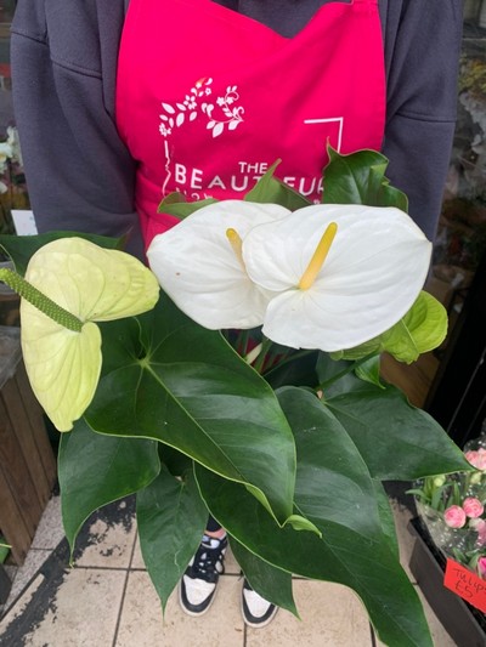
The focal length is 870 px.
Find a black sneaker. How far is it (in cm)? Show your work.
Location: (202, 575)
Edges: (188, 614), (215, 538)
Size in pixels = √((215 - 188)² + (614 - 538)²) = 81 px
Physical size ≈ 21.0 cm
Distance from the camera = focal length × physical size / size in pixels = 870 × 21.0 / 81 = 225.6 cm
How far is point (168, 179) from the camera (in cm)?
157.2
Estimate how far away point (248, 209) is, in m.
0.99
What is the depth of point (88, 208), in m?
1.60
